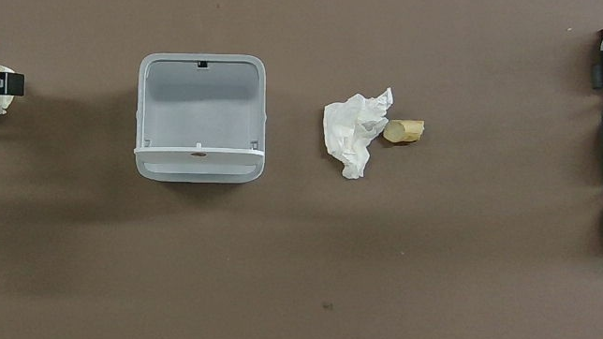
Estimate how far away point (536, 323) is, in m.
0.850
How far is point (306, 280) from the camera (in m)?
0.854
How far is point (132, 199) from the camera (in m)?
0.861
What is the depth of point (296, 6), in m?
0.902
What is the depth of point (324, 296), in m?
0.852
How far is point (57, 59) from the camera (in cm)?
89.3
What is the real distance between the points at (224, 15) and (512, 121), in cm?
42.6
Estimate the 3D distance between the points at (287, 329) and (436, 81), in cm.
39.6
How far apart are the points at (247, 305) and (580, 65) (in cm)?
56.8
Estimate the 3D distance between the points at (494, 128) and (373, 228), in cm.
22.2
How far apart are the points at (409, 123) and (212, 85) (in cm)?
27.1
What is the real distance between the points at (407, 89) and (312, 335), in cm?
36.0
